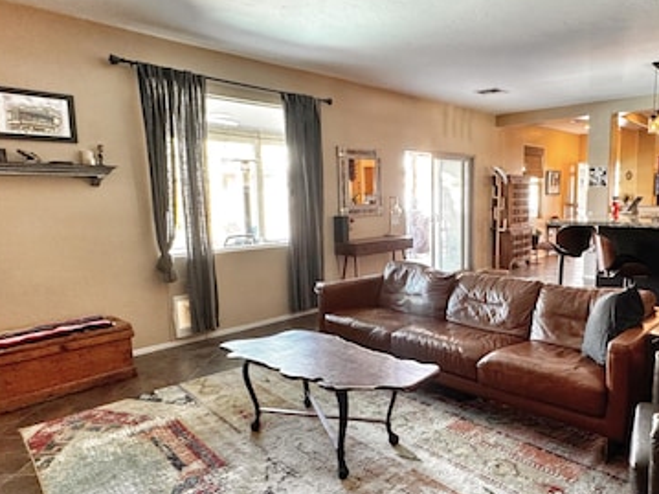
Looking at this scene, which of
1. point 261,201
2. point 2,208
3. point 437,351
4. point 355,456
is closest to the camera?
point 355,456

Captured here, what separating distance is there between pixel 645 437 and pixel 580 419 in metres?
0.67

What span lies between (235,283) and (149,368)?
124cm

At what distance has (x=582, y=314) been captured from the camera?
9.07 feet

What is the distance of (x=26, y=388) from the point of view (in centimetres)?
360

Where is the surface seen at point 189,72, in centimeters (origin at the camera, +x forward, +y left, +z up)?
(467, 119, 159)

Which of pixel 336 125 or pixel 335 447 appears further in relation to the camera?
pixel 336 125

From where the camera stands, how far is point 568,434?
2471 millimetres

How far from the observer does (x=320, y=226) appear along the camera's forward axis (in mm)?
5631

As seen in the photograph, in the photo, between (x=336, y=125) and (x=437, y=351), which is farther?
(x=336, y=125)

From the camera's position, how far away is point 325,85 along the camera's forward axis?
5.67 m

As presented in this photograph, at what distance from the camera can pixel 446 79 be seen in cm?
565

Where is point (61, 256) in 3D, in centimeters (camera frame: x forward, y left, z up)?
(421, 203, -8)

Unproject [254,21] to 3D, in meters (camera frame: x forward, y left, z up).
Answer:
(4.00, 0.54, 1.80)

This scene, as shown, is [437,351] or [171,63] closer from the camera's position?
[437,351]

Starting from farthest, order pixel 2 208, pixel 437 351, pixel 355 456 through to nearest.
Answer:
1. pixel 2 208
2. pixel 437 351
3. pixel 355 456

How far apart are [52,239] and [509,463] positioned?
12.3 feet

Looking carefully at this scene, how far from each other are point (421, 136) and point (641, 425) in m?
5.63

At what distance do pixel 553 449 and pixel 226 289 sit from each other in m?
3.55

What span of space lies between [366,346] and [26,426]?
84.2 inches

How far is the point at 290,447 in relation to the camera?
2649mm

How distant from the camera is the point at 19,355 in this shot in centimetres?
354

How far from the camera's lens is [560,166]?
9.79 meters
